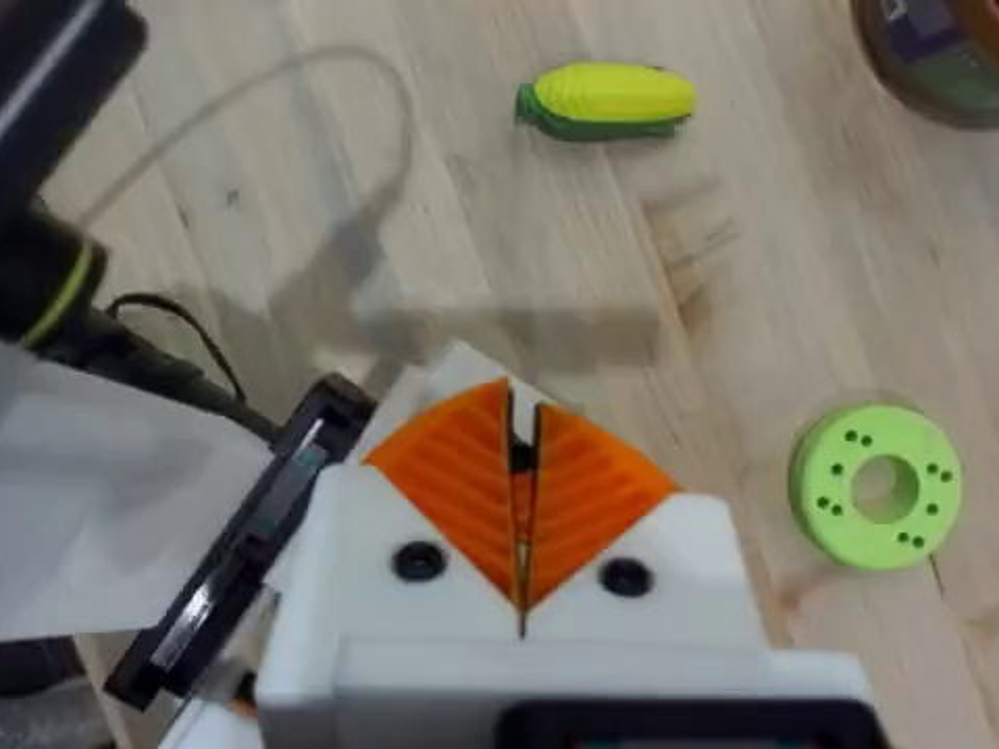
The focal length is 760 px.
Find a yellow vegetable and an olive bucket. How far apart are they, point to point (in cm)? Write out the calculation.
Yellow vegetable: pixel (606, 98), depth ≈ 37.1 cm
Olive bucket: pixel (960, 59), depth ≈ 35.2 cm
Gap in the image plane ≈ 16.2 cm
Depth gap = 37.1 - 35.2 = 1.9 cm
Distance = √(gap in the image plane² + depth gap²) = √(16.2² + 1.9²) = 16.3 cm
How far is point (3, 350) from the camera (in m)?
0.118
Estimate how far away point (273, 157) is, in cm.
39.2
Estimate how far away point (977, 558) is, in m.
0.430
